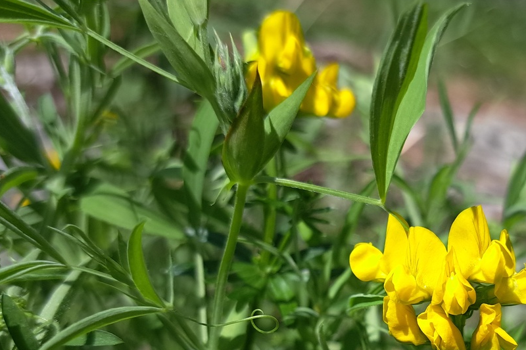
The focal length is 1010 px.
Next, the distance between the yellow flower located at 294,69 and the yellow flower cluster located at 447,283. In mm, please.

71 mm.

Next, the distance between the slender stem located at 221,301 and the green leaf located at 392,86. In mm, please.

60 mm.

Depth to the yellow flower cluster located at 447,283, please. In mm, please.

205 mm.

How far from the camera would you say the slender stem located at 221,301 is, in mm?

218 mm.

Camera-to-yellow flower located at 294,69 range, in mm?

239 mm.

